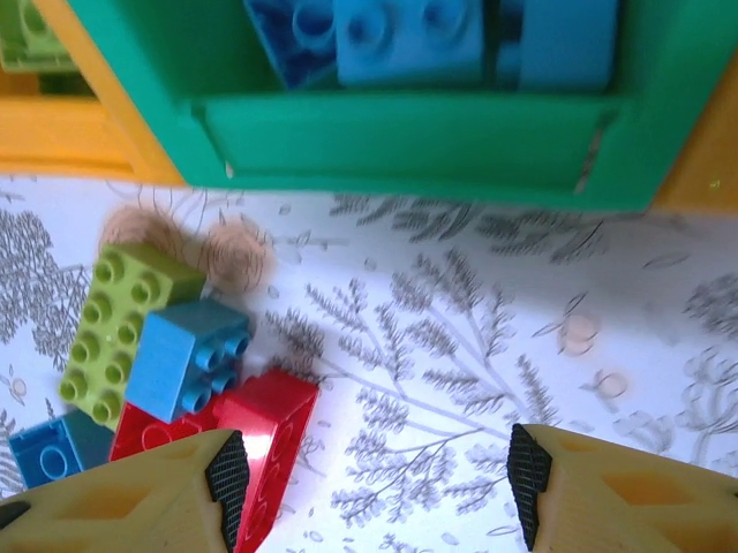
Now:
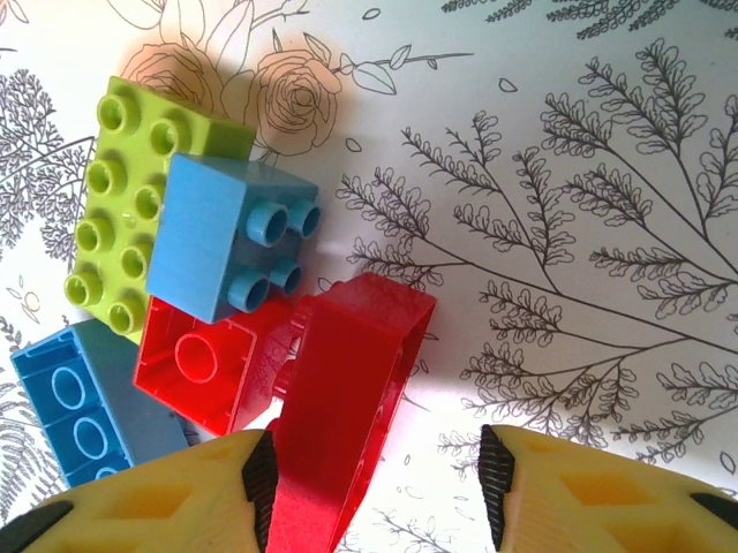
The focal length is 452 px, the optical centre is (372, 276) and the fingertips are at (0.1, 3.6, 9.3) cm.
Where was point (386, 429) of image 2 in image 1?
[287, 482]
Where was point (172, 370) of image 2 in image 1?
[139, 450]
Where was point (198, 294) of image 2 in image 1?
[161, 402]
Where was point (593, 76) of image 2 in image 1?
[419, 265]
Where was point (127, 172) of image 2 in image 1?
[112, 308]
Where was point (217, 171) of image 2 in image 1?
[177, 326]
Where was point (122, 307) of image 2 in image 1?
[103, 404]
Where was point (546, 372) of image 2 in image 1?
[399, 450]
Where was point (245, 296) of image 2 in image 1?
[193, 403]
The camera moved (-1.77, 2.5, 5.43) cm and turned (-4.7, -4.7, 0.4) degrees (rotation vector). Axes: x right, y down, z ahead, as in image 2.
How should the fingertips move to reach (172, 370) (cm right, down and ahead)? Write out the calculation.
Match in image 1: (139, 450)
Lens distortion: small
Without the rotation = (139, 450) rotated by (4.7, 4.7, -0.4) degrees = (191, 405)
Parallax in y = 405 - 370 = 35 px
Pixels from centre = 405 - 276 = 129 px
Depth = (focal length · move down - pixels from centre · move ahead) / parallax = (452 · 2.5 - 129 · 5.43) / 35 = (1130 - 700.47) / 35 = 429.53 / 35 = 12.3 cm
Right of the camera = (x - centre x) · depth / focal length = (172 - 372) · 12.3 / 452 = -5.4 cm
Down from the camera = (y - centre y) · depth / focal length = (370 - 276) · 12.3 / 452 = 2.6 cm
From the fingertips = (right, down, depth) - fingertips = (-5.4, 2.6, 12.3) - (0.1, 3.6, 9.3) = (-5.5, -1.0, 3.0) cm
Between the fingers? no
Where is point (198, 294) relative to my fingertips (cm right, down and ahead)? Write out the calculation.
Match in image 1: (161, 402)
Lens distortion: small
Without the rotation = (161, 402) rotated by (4.7, 4.7, -0.4) degrees = (209, 361)
Parallax in y = 361 - 294 = 67 px
Pixels from centre = 361 - 276 = 85 px
Depth = (focal length · move down - pixels from centre · move ahead) / parallax = (452 · 2.5 - 85 · 5.43) / 67 = (1130 - 461.55) / 67 = 668.45 / 67 = 10.0 cm
Right of the camera = (x - centre x) · depth / focal length = (198 - 372) · 10.0 / 452 = -3.8 cm
Down from the camera = (y - centre y) · depth / focal length = (294 - 276) · 10.0 / 452 = 0.4 cm
From the fingertips = (right, down, depth) - fingertips = (-3.8, 0.4, 10.0) - (0.1, 3.6, 9.3) = (-3.9, -3.2, 0.7) cm
Between the fingers? no
